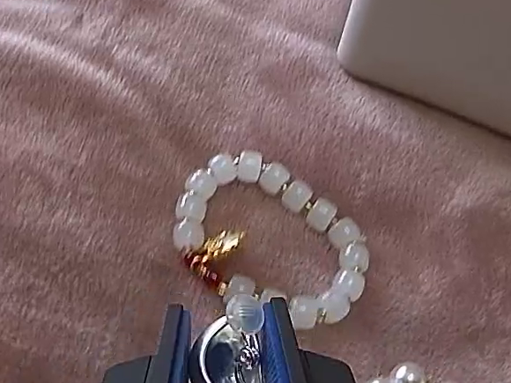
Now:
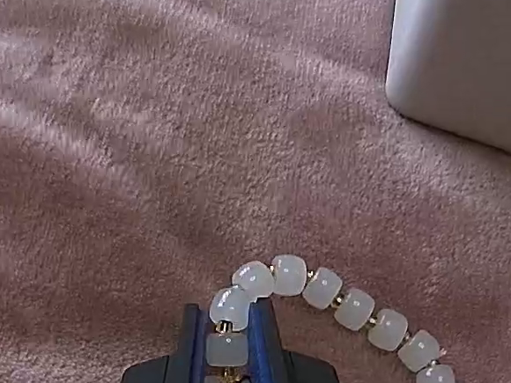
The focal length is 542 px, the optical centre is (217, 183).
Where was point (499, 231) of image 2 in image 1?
[420, 159]
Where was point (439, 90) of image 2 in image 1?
[374, 56]
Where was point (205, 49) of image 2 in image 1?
[198, 18]
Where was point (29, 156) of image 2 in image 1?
[64, 79]
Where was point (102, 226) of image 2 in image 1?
[115, 128]
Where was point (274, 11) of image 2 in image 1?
out of view
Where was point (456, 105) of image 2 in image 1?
[390, 65]
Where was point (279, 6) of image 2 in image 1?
out of view
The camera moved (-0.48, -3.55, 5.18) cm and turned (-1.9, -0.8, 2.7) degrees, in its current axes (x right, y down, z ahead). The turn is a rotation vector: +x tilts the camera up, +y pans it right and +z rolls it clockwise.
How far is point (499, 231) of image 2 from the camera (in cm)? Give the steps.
Match in image 1: (420, 159)
Lens distortion: too large to triangulate
Estimated depth ~ 15.3 cm
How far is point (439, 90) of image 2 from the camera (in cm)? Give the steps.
Match in image 1: (374, 56)
Lens distortion: too large to triangulate
Estimated depth ~ 16.4 cm
